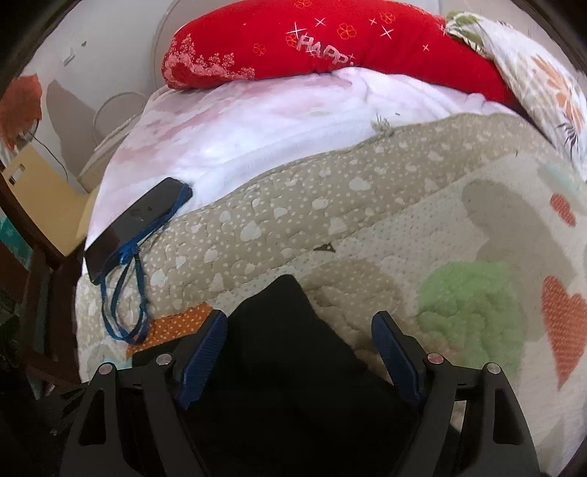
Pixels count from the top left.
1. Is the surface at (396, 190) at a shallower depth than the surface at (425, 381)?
No.
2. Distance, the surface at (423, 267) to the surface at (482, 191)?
Approximately 110 millimetres.
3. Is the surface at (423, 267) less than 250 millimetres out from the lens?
Yes.
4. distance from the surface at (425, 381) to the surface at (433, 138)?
I'd say 241 millimetres.
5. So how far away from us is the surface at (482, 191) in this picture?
The depth is 150 millimetres.
